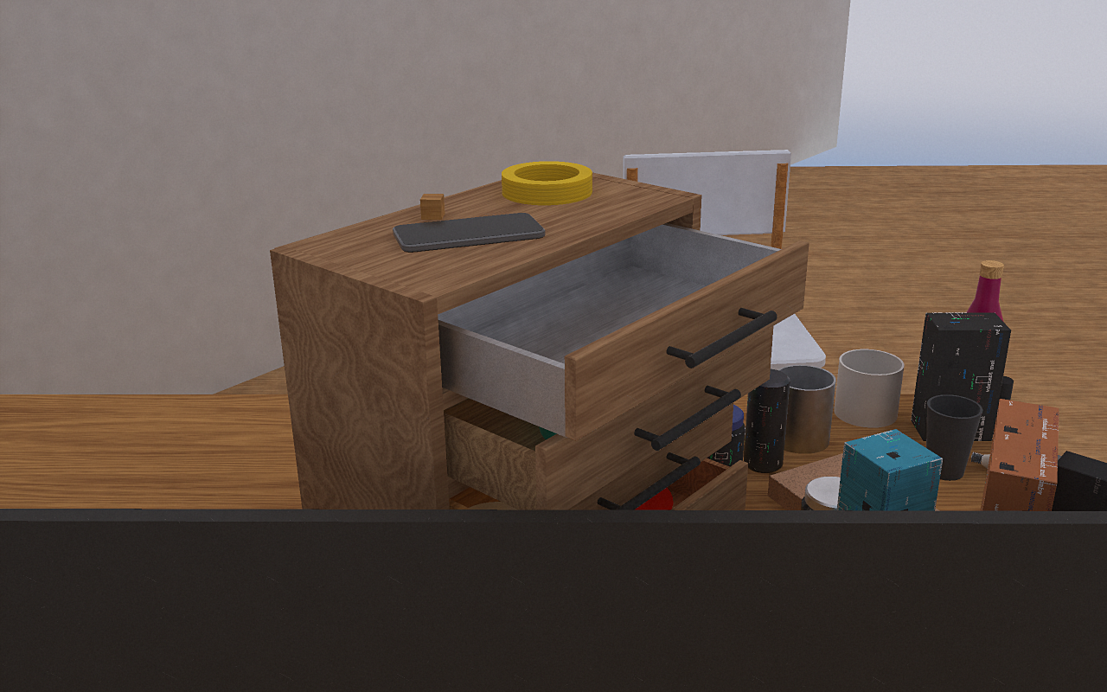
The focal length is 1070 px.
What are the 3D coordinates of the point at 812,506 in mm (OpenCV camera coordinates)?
(288, 178, 1191)

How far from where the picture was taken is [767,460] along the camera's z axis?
1.430m

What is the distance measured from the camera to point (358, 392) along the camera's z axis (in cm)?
104.8

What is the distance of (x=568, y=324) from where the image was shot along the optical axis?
112.8cm

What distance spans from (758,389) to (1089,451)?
2.025 meters

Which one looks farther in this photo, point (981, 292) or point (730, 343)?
point (981, 292)

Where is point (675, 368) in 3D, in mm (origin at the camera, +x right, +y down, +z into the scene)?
(113, 20, 993)

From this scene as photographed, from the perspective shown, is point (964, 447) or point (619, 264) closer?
point (619, 264)

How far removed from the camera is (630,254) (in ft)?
4.229

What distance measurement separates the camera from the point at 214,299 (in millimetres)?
3306

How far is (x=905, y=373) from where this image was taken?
346.8cm

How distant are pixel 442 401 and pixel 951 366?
0.807m

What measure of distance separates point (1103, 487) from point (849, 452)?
9.74 inches

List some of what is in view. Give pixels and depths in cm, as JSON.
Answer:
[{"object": "can", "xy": [767, 424], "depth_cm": 140.8}, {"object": "cup", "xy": [952, 432], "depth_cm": 138.2}]

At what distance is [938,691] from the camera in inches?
39.16

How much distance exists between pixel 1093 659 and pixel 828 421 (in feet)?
1.804

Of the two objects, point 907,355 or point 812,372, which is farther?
point 907,355

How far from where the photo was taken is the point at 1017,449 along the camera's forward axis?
3.510 ft
